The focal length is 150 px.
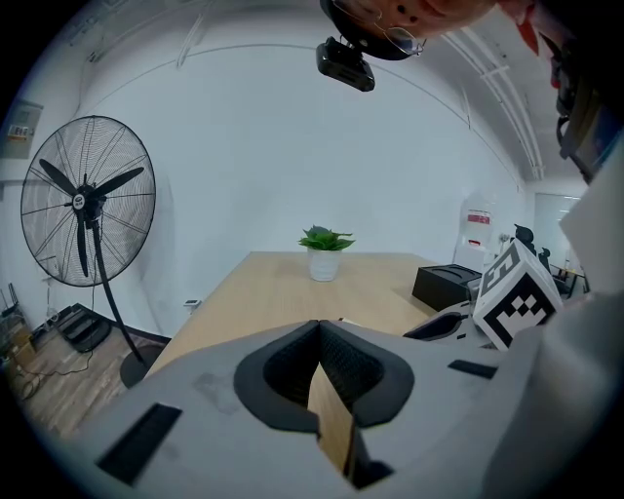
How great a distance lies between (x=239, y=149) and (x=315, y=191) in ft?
1.409

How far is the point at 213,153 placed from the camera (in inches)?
22.12

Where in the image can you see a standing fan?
[86,202]

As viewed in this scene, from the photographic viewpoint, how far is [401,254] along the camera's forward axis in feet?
2.686

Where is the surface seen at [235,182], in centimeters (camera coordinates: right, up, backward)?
(-37.3, 31.5, -62.0)

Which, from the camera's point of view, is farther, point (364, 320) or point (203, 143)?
point (203, 143)

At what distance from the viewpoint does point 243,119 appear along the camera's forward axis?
54.9cm

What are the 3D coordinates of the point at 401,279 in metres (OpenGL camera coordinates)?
(0.292, -0.103, -0.447)

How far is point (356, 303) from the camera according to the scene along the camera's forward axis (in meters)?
0.311

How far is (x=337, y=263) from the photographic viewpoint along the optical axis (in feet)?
1.347

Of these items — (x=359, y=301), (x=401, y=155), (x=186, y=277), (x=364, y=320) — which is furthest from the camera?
(x=401, y=155)

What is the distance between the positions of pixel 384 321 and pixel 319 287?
185mm

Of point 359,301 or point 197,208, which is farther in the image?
point 197,208

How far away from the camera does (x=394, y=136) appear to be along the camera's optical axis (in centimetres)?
70.8

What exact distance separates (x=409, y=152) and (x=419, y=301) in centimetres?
93.1

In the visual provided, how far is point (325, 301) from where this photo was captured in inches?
12.52

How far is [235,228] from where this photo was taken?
667 millimetres

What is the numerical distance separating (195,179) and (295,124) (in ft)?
1.871
